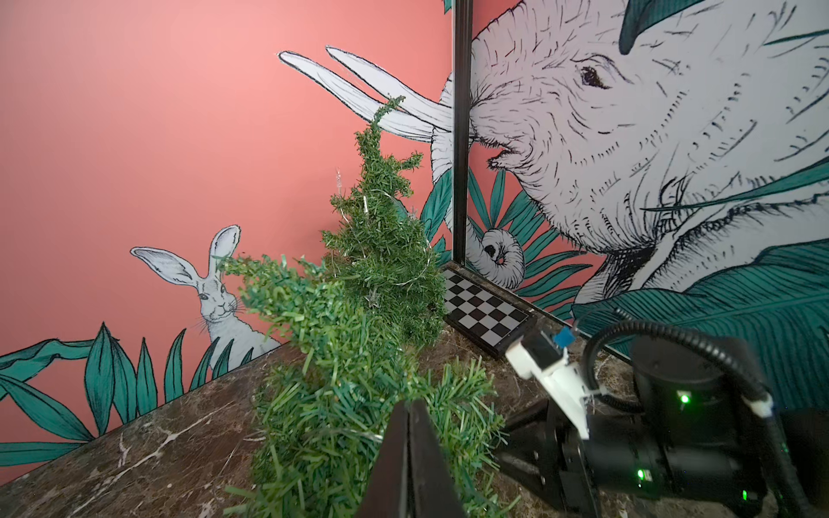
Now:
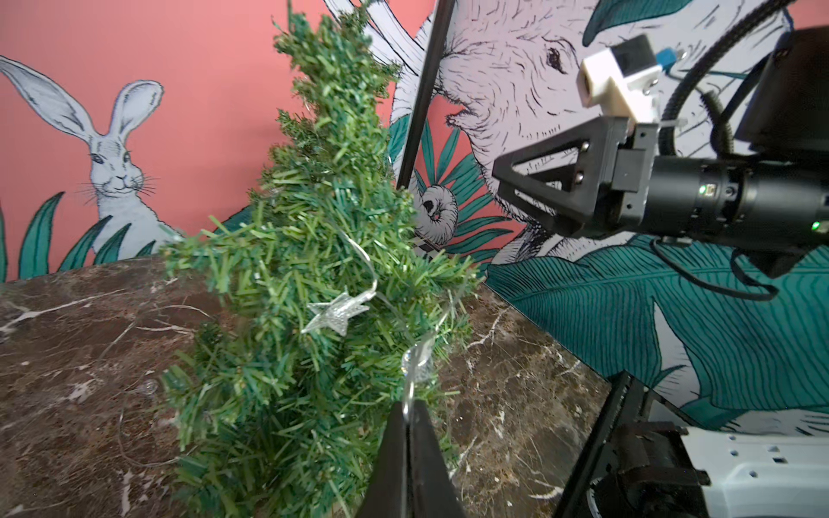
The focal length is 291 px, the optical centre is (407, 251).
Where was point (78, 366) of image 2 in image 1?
[204, 485]
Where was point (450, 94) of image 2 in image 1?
[486, 139]
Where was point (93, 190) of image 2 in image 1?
[204, 321]
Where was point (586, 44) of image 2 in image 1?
[625, 52]
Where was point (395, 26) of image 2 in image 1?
[419, 100]
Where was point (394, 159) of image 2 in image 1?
[445, 213]
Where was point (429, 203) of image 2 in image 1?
[490, 248]
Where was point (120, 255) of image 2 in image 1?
[229, 366]
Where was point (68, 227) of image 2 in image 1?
[192, 354]
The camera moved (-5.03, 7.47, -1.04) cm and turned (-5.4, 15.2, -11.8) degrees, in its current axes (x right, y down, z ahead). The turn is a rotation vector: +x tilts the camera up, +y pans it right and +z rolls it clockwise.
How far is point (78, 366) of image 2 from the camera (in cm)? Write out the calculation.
Match in image 1: (204, 485)
Lens distortion: small, but non-square pixels can throw off triangulation
Depth by eye ~ 37.3 cm
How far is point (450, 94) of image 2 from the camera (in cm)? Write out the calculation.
Match in image 1: (486, 139)
Lens distortion: small, but non-square pixels can throw off triangulation
Depth by eye ~ 78.1 cm
